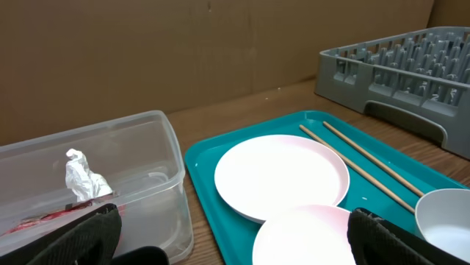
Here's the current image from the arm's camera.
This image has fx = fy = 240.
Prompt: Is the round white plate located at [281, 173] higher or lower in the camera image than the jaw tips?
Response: Higher.

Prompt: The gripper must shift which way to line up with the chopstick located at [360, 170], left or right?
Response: Right.

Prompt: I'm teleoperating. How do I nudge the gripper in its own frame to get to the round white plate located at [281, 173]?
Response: 7.0cm right, 14.1cm down and 22.6cm forward.

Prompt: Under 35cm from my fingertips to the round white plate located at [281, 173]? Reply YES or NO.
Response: YES.

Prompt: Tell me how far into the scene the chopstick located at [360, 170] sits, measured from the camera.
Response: 34.4cm.

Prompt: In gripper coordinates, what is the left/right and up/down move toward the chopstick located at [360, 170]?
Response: 18.1cm right and 12.8cm down.

